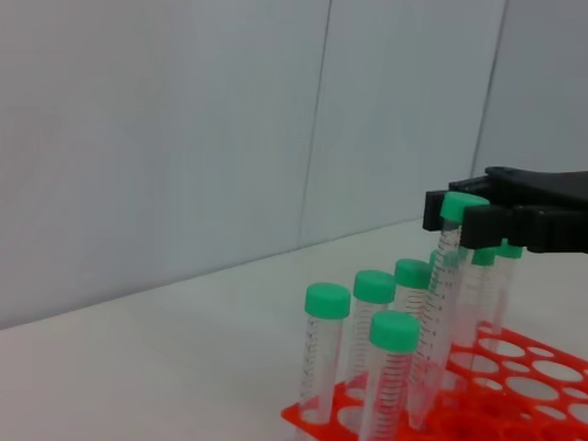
I wonder if the rack at pixel (575,420) is further away from the camera than the spot at pixel (277,290). Format: JSON
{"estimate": false}
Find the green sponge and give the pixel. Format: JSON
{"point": null}
